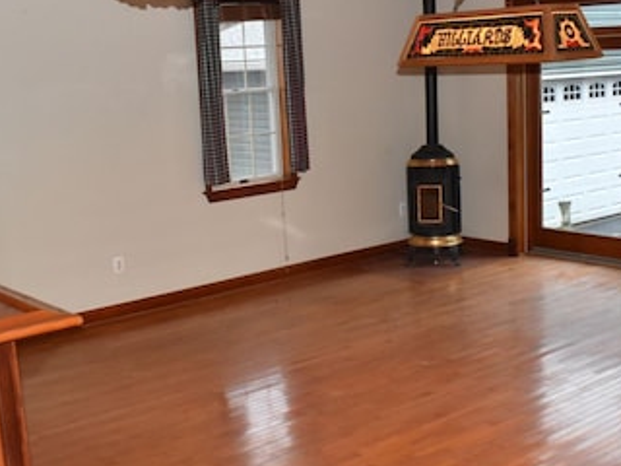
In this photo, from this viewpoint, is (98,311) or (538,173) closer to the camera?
(98,311)

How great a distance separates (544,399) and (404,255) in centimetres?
369

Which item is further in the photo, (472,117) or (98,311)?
(472,117)

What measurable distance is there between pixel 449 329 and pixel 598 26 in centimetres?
297

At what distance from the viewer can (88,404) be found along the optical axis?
526 centimetres

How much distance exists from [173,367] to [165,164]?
185cm

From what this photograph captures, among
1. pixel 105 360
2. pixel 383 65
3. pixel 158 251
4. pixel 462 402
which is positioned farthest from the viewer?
pixel 383 65

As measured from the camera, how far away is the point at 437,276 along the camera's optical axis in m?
7.78

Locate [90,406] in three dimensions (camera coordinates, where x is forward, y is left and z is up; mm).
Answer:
(5224, 1164, -920)

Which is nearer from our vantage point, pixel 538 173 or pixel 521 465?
pixel 521 465

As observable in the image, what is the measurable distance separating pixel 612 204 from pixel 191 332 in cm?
361

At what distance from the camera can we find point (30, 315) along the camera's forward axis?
3.29 metres

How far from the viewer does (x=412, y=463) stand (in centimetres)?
430

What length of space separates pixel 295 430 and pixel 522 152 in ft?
14.1

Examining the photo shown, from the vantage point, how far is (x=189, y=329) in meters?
6.63

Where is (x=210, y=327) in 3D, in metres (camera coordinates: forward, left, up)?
(6.65, 0.67, -0.64)

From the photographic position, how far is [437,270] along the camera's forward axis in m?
7.97

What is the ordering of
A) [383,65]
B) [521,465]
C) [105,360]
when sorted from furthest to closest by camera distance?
[383,65], [105,360], [521,465]

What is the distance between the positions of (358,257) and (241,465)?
424 cm

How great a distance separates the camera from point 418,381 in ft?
17.6

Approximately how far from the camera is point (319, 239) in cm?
816

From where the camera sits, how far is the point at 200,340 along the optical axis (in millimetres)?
6344

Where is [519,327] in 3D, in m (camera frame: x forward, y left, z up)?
(6.28, -1.34, -0.61)
